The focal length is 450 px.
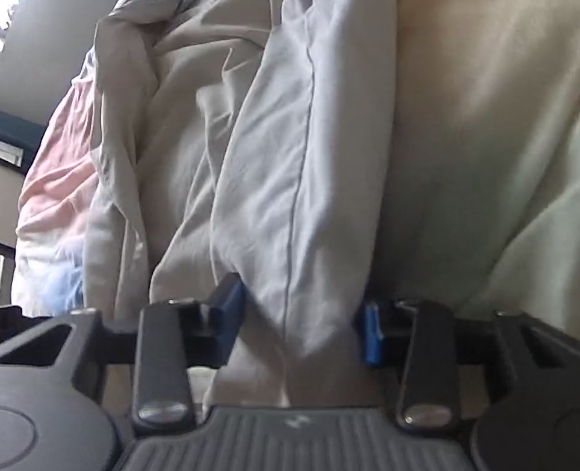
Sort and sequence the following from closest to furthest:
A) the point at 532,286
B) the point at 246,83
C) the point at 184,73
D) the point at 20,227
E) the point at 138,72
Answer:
the point at 532,286
the point at 246,83
the point at 184,73
the point at 138,72
the point at 20,227

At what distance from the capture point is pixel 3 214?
3.967 feet

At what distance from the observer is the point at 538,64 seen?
4.59 inches

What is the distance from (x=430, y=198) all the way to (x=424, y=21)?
0.233ft

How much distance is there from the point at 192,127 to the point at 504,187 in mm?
202

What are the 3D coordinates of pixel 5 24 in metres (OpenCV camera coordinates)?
(-1.232, -0.855, 1.475)

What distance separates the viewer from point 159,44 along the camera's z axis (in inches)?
12.91

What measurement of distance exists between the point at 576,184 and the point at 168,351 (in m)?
0.109

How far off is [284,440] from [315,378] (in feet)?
0.191

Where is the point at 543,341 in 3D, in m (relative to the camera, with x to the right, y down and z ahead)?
(0.047, 0.021, 0.073)

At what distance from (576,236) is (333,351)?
0.237 ft

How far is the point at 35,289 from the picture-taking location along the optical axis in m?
0.524

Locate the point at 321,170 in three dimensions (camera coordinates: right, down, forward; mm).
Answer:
(9, -18, 121)

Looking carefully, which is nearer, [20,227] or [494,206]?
[494,206]

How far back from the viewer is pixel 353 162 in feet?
0.398

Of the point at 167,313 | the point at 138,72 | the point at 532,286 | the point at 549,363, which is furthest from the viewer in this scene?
the point at 138,72

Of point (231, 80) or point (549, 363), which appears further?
point (231, 80)

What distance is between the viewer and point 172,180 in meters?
0.275

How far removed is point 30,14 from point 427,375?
6.305 feet

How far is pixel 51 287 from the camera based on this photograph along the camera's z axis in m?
0.463

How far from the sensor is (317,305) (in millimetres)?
113

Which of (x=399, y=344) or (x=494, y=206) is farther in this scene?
(x=494, y=206)

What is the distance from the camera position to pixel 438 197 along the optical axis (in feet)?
0.450
